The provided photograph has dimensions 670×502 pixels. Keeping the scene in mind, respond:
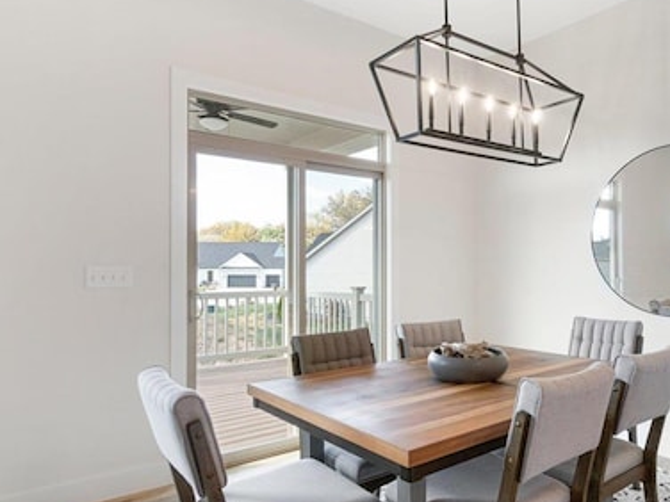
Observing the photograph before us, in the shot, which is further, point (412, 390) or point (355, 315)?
point (355, 315)

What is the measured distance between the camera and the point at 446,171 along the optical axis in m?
4.36

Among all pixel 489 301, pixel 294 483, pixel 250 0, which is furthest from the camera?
pixel 489 301

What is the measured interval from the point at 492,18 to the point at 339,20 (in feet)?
3.68

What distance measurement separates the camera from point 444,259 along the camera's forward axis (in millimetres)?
4335

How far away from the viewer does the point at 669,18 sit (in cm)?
310

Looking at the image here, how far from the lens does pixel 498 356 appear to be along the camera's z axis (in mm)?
2082

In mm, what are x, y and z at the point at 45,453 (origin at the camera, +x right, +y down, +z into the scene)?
(-1390, 1004, 2858)

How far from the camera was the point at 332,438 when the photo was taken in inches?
66.8

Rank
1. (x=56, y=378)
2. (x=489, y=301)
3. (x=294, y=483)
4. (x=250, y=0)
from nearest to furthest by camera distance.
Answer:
(x=294, y=483)
(x=56, y=378)
(x=250, y=0)
(x=489, y=301)

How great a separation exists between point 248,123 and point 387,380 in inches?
81.4

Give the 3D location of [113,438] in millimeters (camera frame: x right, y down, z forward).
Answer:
(-1144, 1006, 3019)

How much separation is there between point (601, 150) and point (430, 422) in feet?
9.19

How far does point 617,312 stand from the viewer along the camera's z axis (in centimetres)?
334

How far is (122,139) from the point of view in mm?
3084

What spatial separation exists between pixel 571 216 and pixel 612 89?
3.04 feet

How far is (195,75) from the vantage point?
3276 mm

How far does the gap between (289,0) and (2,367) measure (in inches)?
105

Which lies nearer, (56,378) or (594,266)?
(56,378)

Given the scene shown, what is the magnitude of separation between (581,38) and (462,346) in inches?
111

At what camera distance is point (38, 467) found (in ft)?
9.31

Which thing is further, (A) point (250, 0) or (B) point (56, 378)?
(A) point (250, 0)

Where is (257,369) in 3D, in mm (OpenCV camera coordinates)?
(-487, 797, 3630)
